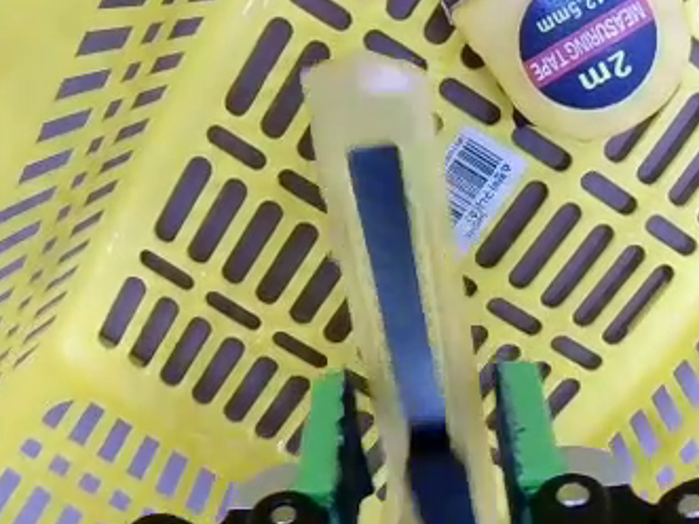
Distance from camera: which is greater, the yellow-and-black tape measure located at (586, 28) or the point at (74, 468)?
the point at (74, 468)

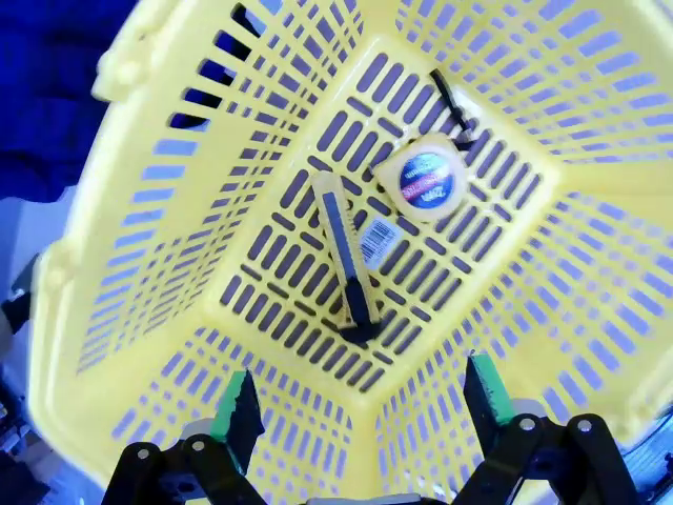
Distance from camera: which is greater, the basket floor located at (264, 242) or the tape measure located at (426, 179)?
the basket floor

